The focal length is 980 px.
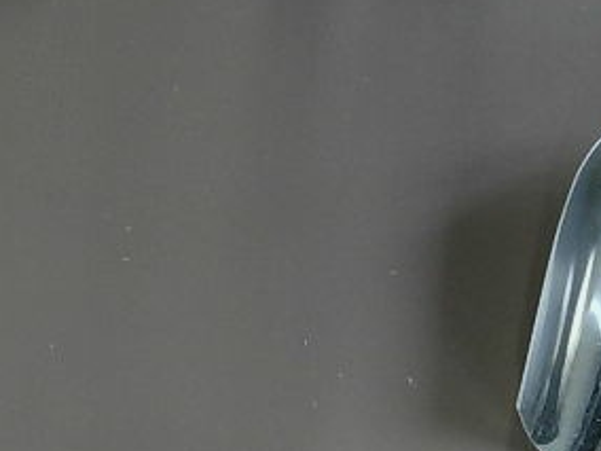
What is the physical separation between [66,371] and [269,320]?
81 millimetres

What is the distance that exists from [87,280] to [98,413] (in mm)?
52

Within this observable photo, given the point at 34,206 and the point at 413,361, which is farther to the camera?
the point at 34,206

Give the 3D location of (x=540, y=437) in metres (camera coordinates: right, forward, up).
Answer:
(0.089, 0.355, -0.079)

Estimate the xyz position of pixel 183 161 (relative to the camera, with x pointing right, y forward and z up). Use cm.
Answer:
(-4.6, 39.5, 2.5)

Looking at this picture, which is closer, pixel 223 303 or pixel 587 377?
pixel 587 377

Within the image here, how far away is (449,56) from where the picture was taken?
1.281ft

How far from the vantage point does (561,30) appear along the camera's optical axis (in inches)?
15.25

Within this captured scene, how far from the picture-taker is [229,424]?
0.377 m

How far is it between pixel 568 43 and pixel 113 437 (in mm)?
235

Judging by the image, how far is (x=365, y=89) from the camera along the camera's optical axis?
1.285ft

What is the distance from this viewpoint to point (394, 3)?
0.396 m

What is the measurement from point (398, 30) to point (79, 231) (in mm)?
149

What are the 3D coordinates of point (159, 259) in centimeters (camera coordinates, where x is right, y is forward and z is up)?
(-5.5, 39.0, -1.4)

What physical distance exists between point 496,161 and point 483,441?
10.9cm

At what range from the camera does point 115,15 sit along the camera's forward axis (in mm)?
407

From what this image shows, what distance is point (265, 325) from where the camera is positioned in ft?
1.251

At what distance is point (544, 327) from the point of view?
34.8 cm

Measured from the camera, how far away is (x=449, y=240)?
1.243ft

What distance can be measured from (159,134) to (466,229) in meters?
0.127
